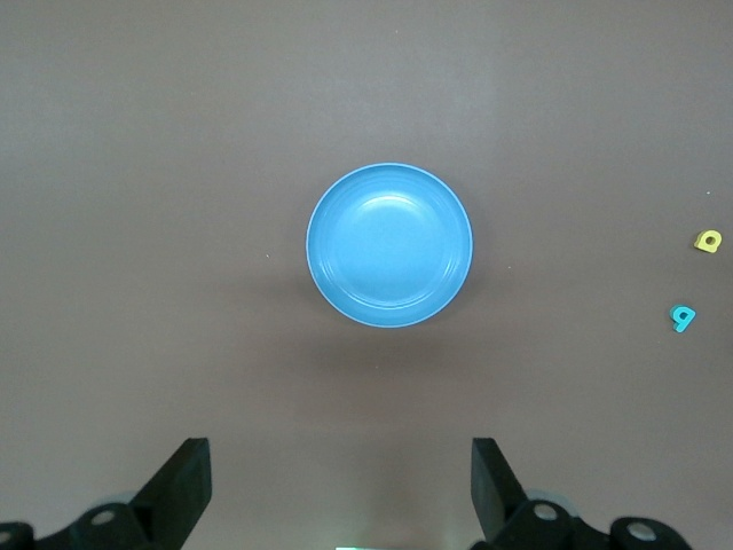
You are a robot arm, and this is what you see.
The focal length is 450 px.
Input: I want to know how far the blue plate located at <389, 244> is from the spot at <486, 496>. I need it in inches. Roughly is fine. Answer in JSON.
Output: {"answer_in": 17}
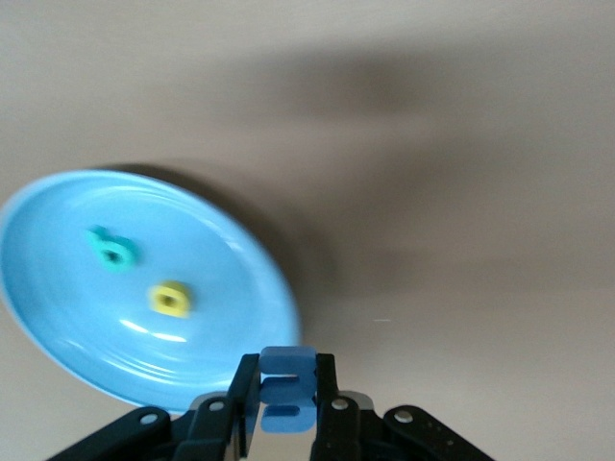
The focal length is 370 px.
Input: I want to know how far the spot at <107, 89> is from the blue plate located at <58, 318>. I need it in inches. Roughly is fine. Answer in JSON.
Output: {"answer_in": 7}
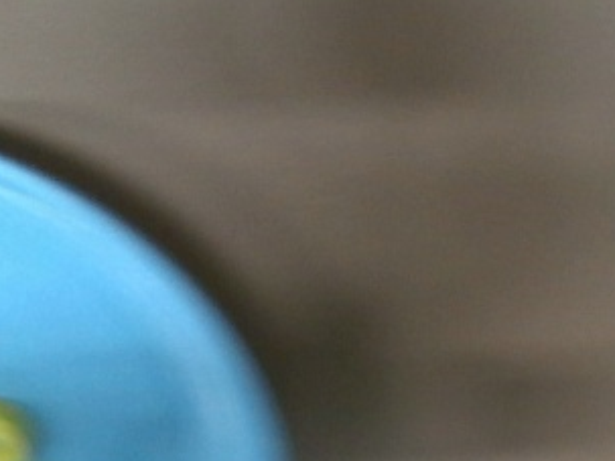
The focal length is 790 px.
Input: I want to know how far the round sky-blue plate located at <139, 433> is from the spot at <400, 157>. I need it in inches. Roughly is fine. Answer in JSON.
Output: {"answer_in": 4}
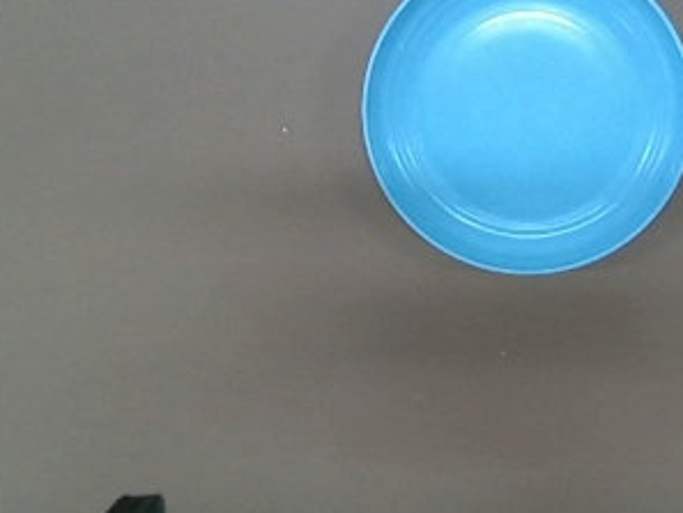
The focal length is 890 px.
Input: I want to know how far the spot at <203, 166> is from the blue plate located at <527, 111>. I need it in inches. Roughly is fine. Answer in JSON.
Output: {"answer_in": 8}
